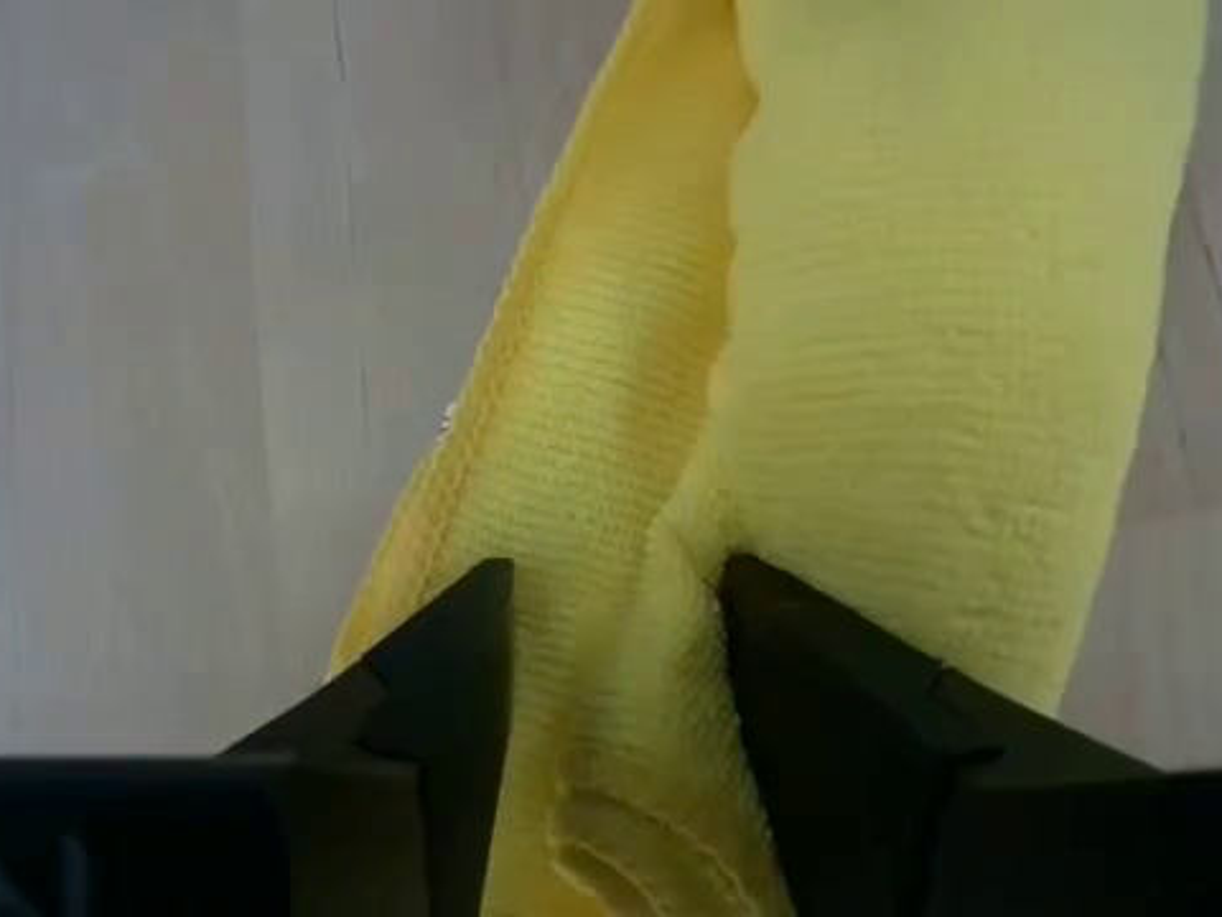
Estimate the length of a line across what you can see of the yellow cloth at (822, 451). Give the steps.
Real span ≈ 7.4 cm
Edge pixels: (476, 365), (1109, 523)
Span in pixels = √((1109 − 476)² + (523 − 365)²) = 652 px
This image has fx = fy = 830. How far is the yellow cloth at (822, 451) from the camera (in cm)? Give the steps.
Distance from the camera = focal length × real span / span in pixels = 830 × 7.4 / 652 = 9.4 cm
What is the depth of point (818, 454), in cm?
9.2
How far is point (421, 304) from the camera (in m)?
0.122
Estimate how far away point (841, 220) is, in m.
0.094
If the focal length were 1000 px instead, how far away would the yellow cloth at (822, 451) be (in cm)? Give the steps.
Distance from the camera = focal length × real span / span in pixels = 1000 × 7.4 / 652 = 11.3 cm
